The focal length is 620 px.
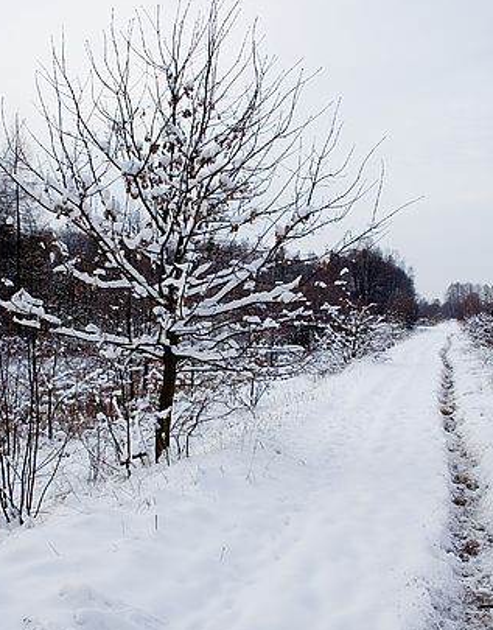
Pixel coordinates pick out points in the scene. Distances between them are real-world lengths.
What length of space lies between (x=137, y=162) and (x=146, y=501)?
3.66 meters

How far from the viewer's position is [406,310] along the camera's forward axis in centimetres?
5153

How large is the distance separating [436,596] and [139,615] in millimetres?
2174

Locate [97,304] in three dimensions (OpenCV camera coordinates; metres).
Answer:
(-2.26, -0.17, 9.56)

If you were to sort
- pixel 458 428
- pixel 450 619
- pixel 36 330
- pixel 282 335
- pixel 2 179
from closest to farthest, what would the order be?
1. pixel 450 619
2. pixel 36 330
3. pixel 458 428
4. pixel 282 335
5. pixel 2 179

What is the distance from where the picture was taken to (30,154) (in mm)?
9113

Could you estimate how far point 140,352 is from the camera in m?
7.79

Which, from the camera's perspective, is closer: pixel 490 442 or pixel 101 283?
pixel 101 283

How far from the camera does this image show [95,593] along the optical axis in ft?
13.3

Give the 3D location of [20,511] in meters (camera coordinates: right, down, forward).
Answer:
(-2.13, 1.85, 6.10)

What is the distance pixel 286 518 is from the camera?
19.2ft

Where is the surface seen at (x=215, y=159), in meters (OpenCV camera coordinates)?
(-0.37, -1.85, 7.35)

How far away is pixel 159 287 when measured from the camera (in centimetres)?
751

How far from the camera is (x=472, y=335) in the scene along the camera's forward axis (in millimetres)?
38184

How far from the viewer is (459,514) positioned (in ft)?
21.8

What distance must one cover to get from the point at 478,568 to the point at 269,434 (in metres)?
4.01

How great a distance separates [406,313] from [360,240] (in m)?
45.5

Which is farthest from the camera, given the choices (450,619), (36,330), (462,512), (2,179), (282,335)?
(2,179)

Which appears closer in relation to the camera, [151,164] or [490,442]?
[151,164]

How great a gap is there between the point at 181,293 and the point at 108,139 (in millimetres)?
1971

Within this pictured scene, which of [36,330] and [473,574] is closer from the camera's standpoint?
[473,574]

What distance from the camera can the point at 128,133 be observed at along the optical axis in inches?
290

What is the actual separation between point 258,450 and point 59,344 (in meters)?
3.55
